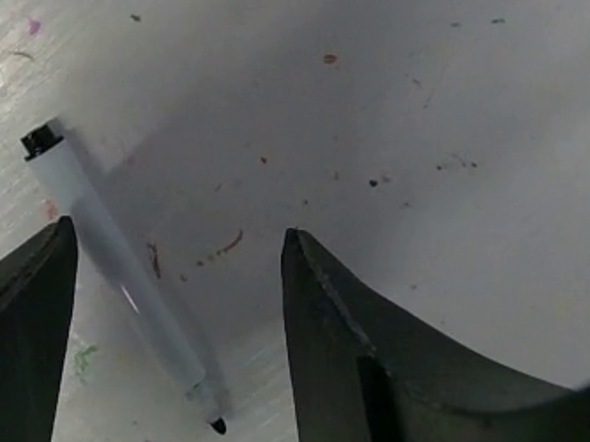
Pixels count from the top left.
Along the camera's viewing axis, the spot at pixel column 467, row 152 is 171 mm out.
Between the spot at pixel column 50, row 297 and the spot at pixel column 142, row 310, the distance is 50 mm.
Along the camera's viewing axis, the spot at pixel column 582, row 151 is 176 mm out.
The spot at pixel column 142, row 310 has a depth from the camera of 168 mm.
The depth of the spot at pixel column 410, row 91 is 164 mm.
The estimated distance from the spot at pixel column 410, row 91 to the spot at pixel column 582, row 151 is 46 mm.
